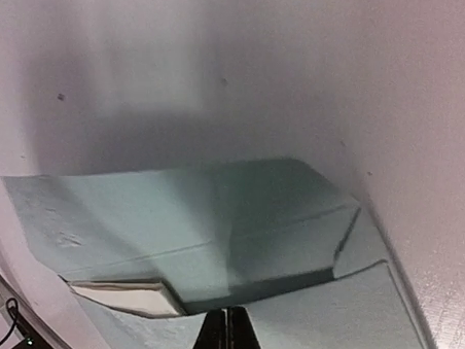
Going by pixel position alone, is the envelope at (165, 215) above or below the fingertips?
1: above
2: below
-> 1
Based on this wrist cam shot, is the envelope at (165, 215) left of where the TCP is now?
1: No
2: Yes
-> 2
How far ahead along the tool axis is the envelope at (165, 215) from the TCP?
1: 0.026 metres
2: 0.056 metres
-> 1
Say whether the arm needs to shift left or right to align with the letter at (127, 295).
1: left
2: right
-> 1
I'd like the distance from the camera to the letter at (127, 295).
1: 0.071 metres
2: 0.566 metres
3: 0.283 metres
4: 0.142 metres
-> 4
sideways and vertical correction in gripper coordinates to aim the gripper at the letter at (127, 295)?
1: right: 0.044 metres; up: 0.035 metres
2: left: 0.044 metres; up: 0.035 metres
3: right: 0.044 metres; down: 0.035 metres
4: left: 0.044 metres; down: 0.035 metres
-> 4
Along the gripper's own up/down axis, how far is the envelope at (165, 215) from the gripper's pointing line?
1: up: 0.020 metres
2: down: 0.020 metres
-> 1
